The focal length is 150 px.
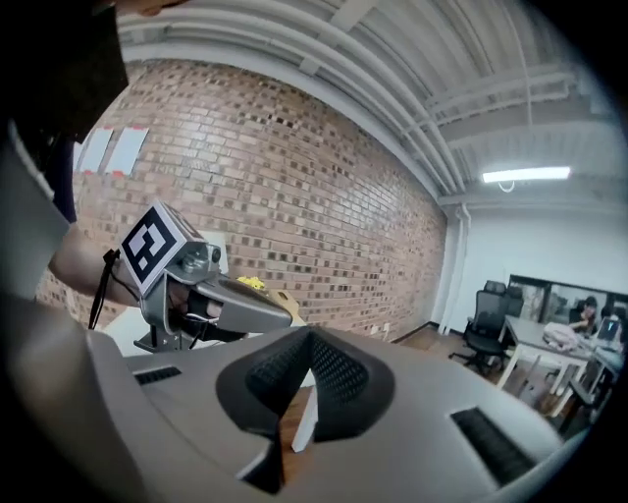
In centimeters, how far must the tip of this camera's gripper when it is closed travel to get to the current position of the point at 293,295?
88.1

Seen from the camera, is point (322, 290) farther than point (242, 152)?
Yes

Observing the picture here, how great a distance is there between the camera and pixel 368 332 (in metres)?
1.369

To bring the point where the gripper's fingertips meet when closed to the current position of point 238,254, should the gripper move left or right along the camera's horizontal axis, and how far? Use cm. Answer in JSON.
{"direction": "left", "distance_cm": 40.1}

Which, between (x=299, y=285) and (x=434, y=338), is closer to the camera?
(x=299, y=285)

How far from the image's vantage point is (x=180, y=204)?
596 mm

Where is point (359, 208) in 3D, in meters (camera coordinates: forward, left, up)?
(1.162, -0.386, 0.349)

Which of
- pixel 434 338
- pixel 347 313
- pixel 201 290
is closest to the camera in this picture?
pixel 201 290

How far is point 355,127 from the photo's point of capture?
1087 millimetres

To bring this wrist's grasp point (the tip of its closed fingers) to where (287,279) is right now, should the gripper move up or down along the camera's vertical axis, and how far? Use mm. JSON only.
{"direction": "down", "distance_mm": 127}

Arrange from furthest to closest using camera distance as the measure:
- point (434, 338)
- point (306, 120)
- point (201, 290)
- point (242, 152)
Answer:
1. point (434, 338)
2. point (306, 120)
3. point (242, 152)
4. point (201, 290)

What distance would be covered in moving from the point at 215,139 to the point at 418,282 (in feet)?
8.592

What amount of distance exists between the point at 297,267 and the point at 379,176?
45.10 inches

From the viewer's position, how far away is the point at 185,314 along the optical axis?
109 millimetres

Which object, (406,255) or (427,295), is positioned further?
(427,295)

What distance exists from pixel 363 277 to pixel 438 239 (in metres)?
2.031

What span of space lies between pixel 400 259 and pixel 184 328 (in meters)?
1.812

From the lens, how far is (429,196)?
187.9 centimetres

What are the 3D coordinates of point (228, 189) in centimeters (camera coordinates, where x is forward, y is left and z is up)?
(70.8, 46.0, 33.8)

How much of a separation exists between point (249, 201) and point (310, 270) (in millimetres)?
574

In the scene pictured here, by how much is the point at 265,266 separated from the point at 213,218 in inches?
15.51

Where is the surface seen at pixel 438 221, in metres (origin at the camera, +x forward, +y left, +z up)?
(2.120, -2.203, 0.521)

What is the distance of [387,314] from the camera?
4.931ft

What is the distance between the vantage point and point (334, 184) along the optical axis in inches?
40.37

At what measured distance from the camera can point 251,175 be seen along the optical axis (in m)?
0.757

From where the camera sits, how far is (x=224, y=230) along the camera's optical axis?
72.2 cm

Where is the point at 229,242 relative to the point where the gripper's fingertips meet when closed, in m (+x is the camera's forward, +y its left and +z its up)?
(0.633, 0.446, 0.102)
